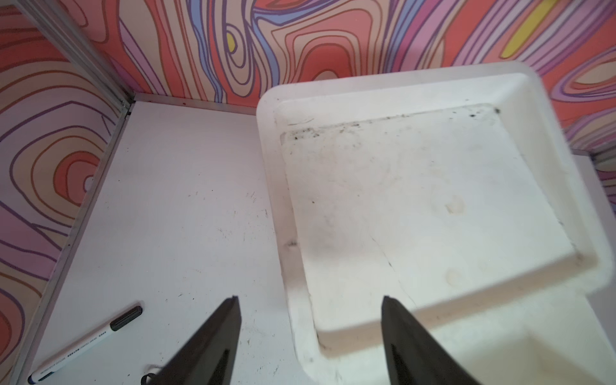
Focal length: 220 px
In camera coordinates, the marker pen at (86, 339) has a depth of 0.316 meters.
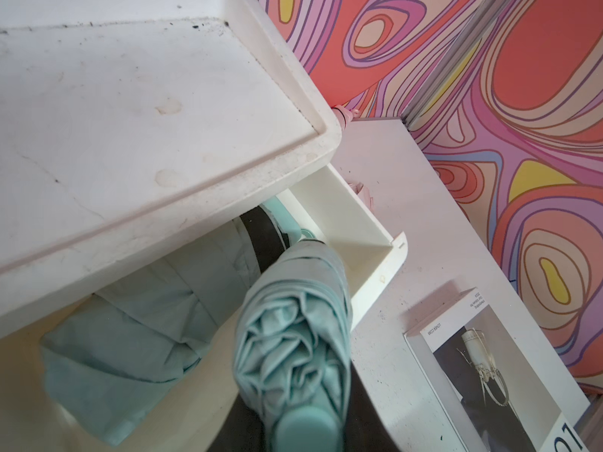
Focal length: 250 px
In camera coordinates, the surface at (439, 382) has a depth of 0.384 meters.
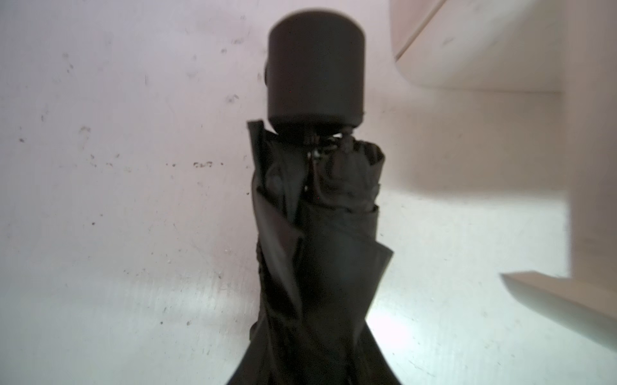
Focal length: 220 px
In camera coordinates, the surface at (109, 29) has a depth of 0.138 meters.
